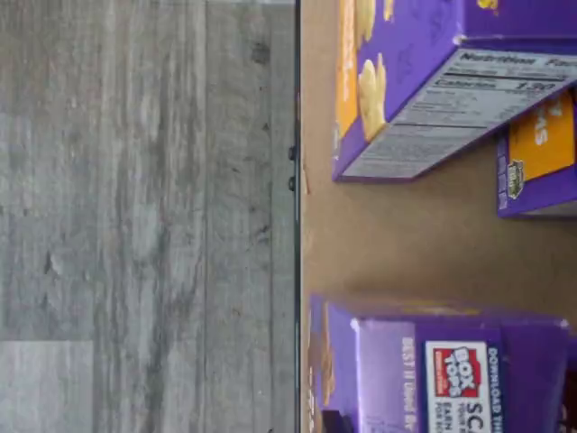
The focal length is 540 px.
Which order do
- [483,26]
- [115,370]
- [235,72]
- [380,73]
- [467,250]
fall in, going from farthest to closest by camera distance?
1. [235,72]
2. [115,370]
3. [467,250]
4. [380,73]
5. [483,26]

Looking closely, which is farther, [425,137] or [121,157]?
[121,157]

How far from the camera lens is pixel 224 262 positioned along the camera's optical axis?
39.2 cm

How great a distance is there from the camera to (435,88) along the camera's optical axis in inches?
6.62

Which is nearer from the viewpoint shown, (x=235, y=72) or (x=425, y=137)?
(x=425, y=137)

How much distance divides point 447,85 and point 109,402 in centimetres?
31.8

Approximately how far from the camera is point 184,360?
0.383 metres

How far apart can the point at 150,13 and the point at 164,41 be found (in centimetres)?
2.3

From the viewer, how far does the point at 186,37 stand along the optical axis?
40.3 cm

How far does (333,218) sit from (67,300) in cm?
19.5

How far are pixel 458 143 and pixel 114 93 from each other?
263 mm

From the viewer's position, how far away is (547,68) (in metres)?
0.151

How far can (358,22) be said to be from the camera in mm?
251

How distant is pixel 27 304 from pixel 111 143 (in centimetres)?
12.5

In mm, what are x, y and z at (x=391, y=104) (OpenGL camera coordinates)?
(34, 44, -196)

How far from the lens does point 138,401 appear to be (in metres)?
0.377

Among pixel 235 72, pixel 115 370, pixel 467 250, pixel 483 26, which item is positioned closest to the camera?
pixel 483 26

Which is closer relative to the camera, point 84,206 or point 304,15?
point 304,15

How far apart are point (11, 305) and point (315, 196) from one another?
22.3 centimetres

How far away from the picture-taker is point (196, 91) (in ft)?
1.314

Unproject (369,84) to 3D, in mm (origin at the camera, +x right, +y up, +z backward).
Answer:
(31, 59, -228)

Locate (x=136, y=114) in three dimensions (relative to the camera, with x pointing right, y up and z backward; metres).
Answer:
(-0.115, 0.081, -0.395)

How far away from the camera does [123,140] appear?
392 millimetres
